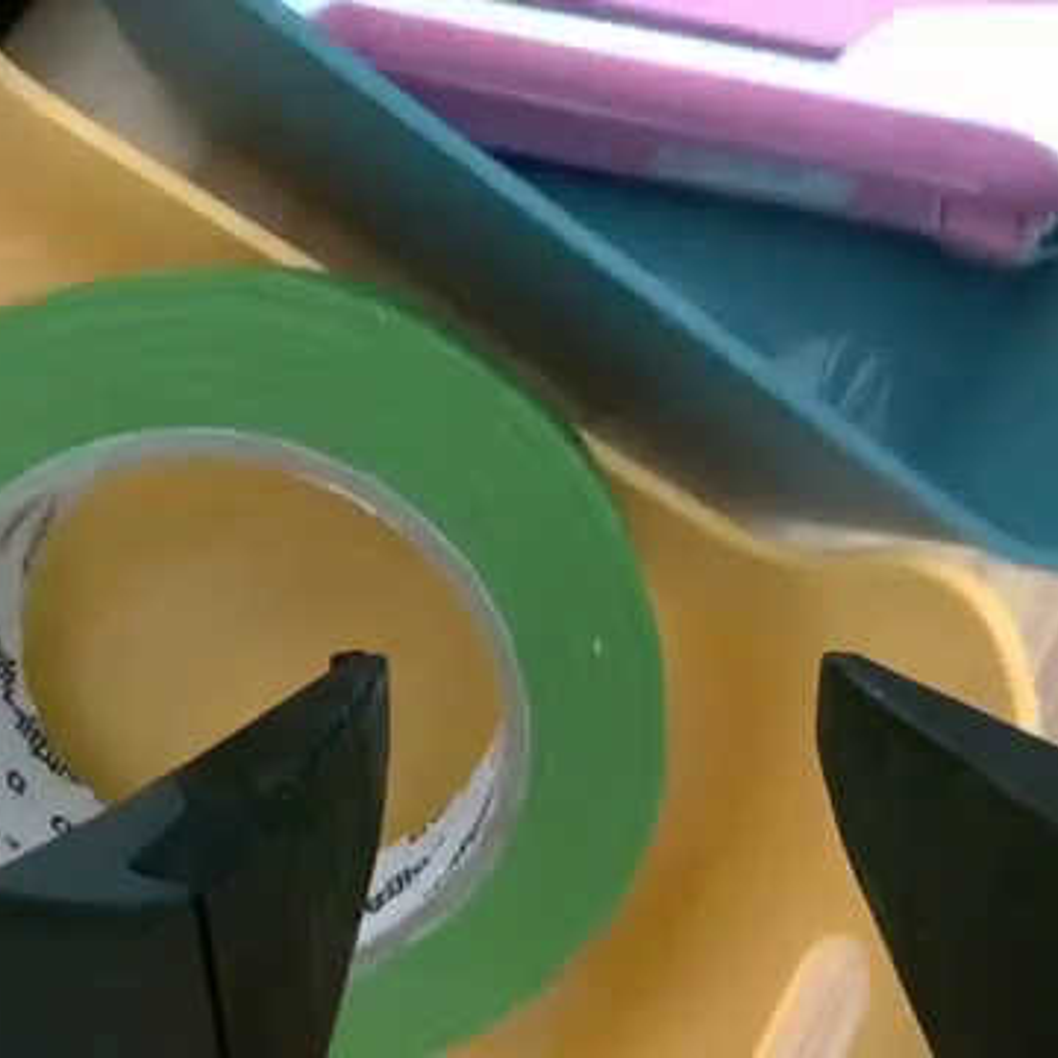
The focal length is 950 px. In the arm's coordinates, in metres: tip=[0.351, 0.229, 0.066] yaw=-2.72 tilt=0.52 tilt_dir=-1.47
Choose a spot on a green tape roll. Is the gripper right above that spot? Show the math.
Green tape roll: at (245, 365)
Spot straight below the gripper: (580, 700)
Error right in the picture ≈ -0.043 m
Error up in the picture ≈ 0.040 m
Picture right, in the arm's axes = (cos(yaw), sin(yaw)) = (cos(-2.72), sin(-2.72)) = (-0.912, -0.409)
Picture up, in the arm's axes = (-sin(yaw), cos(yaw)) = (0.409, -0.912)
Move = error right × picture right + error up × picture up = -0.043 × (-0.912, -0.409) + 0.040 × (0.409, -0.912) = (0.056, -0.019) m
Goal = tip + move = (0.351, 0.229) + (0.056, -0.019) = (0.407, 0.210) m
Distance to move = √(0.056² + (-0.019)²) = 0.059 m
Lined up (within 0.02 m)? 0.059 ≥ 0.02, so no
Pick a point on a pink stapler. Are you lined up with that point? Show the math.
Pink stapler: at (965, 121)
Spot straight below the gripper: (580, 700)
Error right in the picture ≈ 0.072 m
Error up in the picture ≈ 0.097 m
Picture right, in the arm's axes = (cos(yaw), sin(yaw)) = (cos(-2.72), sin(-2.72)) = (-0.912, -0.409)
Picture up, in the arm's axes = (-sin(yaw), cos(yaw)) = (0.409, -0.912)
Move = error right × picture right + error up × picture up = 0.072 × (-0.912, -0.409) + 0.097 × (0.409, -0.912) = (-0.026, -0.118) m
Goal = tip + move = (0.351, 0.229) + (-0.026, -0.118) = (0.325, 0.111) m
Distance to move = √((-0.026)² + (-0.118)²) = 0.121 m
Lined up (within 0.02 m)? 0.121 ≥ 0.02, so no
